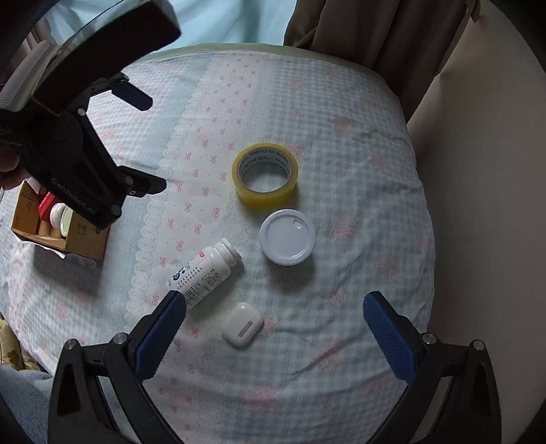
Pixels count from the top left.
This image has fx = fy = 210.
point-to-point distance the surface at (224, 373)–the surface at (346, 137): 0.445 metres
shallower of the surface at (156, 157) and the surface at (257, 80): The surface at (156, 157)
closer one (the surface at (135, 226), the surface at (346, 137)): The surface at (135, 226)
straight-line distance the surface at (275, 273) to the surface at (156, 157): 0.292 metres
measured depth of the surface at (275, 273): 0.289 metres
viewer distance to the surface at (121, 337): 0.066 metres
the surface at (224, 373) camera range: 0.242 metres
